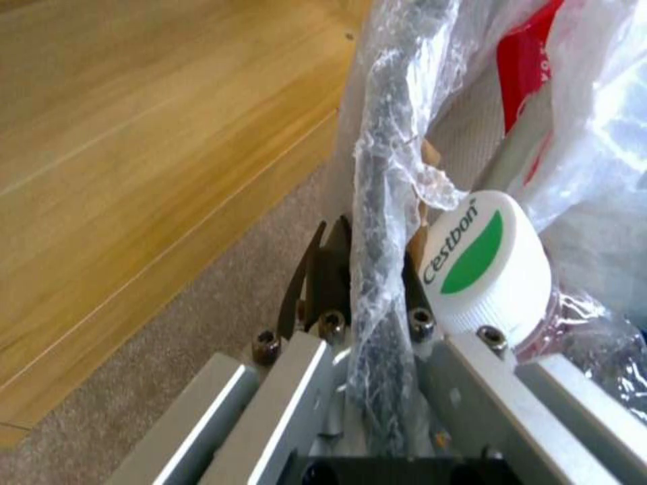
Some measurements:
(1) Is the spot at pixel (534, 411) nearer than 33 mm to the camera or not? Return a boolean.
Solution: false
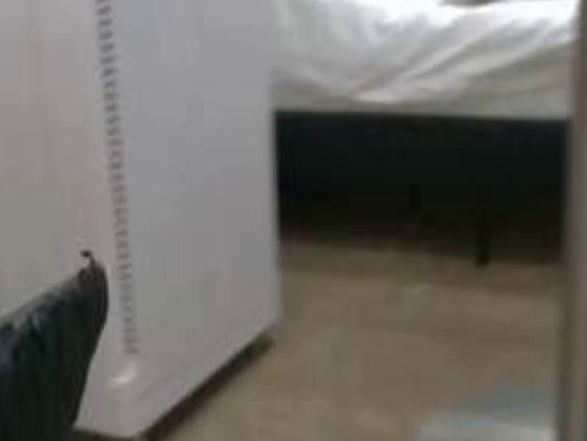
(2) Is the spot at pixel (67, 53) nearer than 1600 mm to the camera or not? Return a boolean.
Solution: true
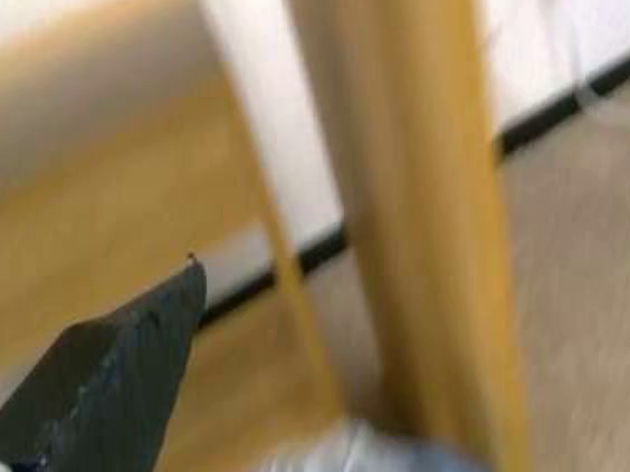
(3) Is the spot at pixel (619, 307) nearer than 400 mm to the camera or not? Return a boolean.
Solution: false
